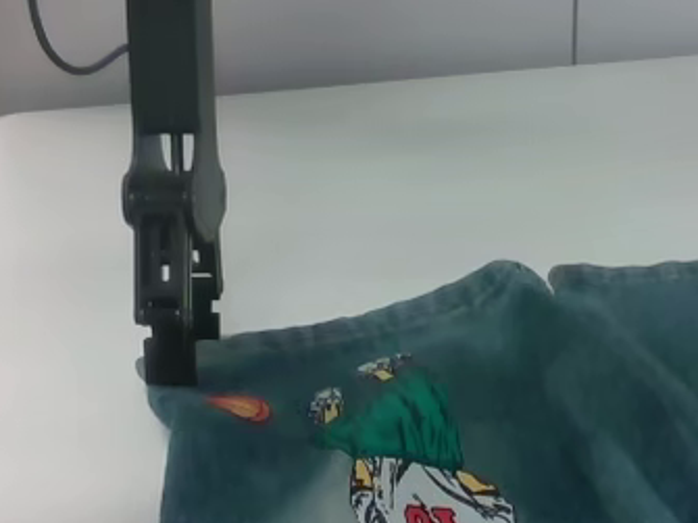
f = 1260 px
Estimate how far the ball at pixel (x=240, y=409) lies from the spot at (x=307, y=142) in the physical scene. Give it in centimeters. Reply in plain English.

It comes to 29.8 centimeters.

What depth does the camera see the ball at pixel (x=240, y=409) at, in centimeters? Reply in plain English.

It's 47.4 centimeters away.

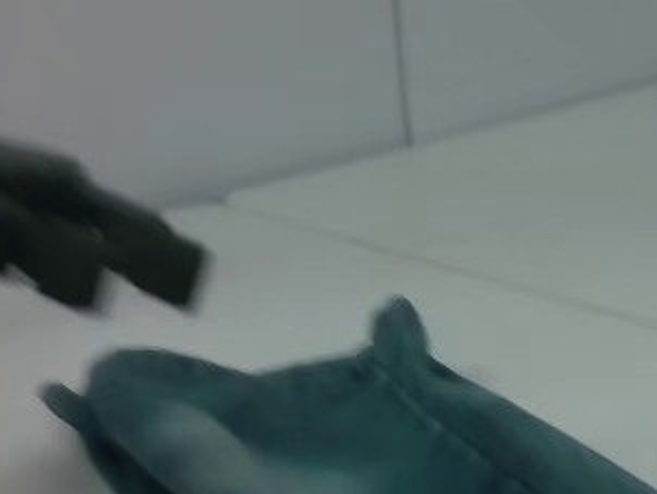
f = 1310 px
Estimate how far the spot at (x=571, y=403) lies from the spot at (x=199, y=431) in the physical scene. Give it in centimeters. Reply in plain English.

It comes to 16.9 centimeters.

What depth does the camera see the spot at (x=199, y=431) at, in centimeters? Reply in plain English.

It's 48.0 centimeters away.

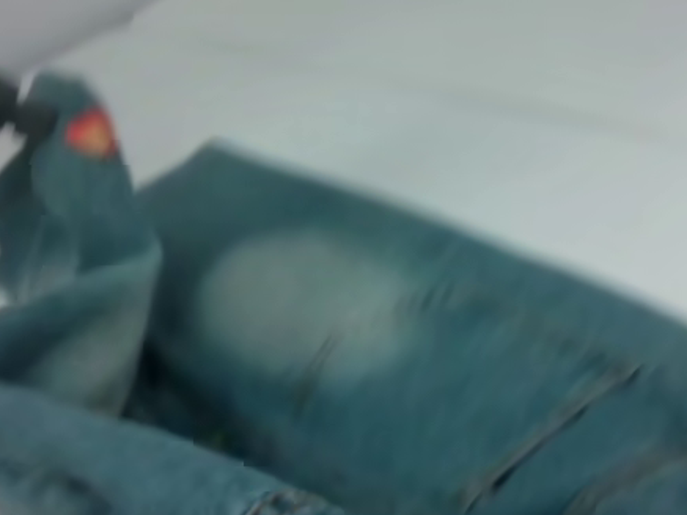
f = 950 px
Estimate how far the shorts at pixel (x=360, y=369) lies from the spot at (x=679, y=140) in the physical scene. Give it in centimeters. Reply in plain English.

It comes to 23.1 centimeters.

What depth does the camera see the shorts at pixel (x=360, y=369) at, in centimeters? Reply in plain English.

It's 43.4 centimeters away.

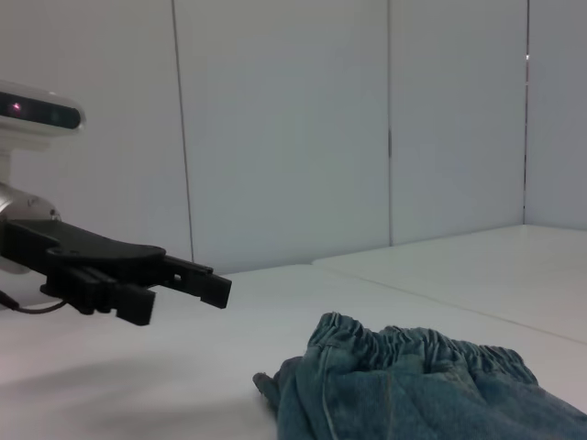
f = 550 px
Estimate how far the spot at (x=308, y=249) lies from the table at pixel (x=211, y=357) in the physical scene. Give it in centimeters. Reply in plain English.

It comes to 44.3 centimeters.

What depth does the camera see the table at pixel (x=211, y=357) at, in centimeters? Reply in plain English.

It's 51.8 centimeters away.

